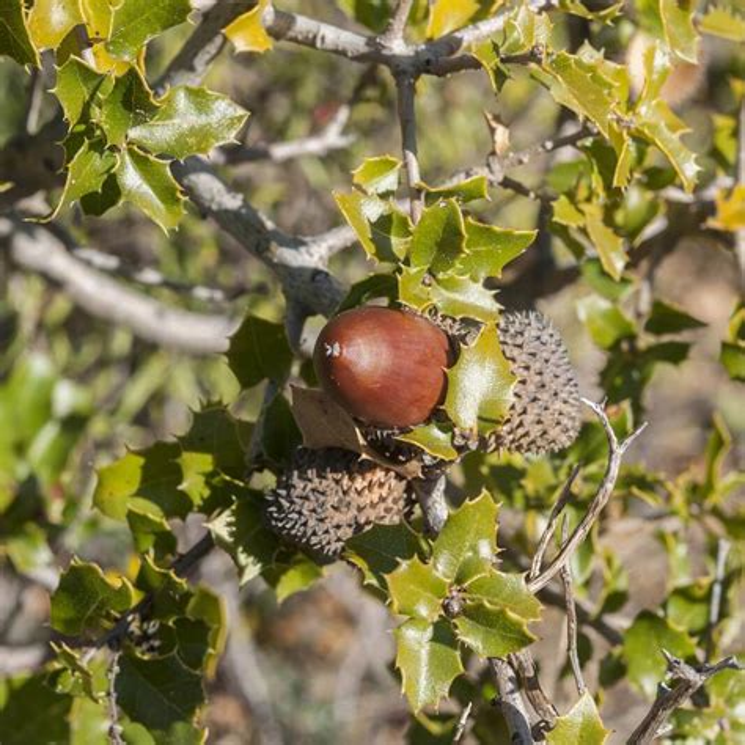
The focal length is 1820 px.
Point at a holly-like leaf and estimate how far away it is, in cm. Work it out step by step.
Pixel: (189, 123)
Endpoints: (129, 137), (247, 112)
Span in pixels = √((247 - 129)² + (137 - 112)²) = 121 px
Physical span ≈ 1.9 cm
Depth = focal length × physical span / span in pixels = 1820 × 1.9 / 121 = 28.6 cm
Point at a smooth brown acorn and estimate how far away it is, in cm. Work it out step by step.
Pixel: (384, 365)
Endpoints: (316, 341), (445, 387)
Span in pixels = √((445 - 316)² + (387 - 341)²) = 137 px
Physical span ≈ 2.1 cm
Depth = focal length × physical span / span in pixels = 1820 × 2.1 / 137 = 27.9 cm
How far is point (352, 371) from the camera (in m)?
0.273
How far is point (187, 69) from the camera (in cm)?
34.7
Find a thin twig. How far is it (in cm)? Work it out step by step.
Pixel: (596, 500)
Endpoints: (536, 591), (643, 423)
Span in pixels = √((643 - 536)² + (591 - 423)²) = 199 px
Physical span ≈ 3.0 cm
Depth = focal length × physical span / span in pixels = 1820 × 3.0 / 199 = 27.4 cm
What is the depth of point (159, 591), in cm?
31.4
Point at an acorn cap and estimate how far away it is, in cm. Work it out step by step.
Pixel: (333, 500)
Endpoints: (264, 513), (407, 486)
Span in pixels = √((407 - 264)² + (513 - 486)²) = 146 px
Physical span ≈ 2.3 cm
Depth = focal length × physical span / span in pixels = 1820 × 2.3 / 146 = 28.7 cm
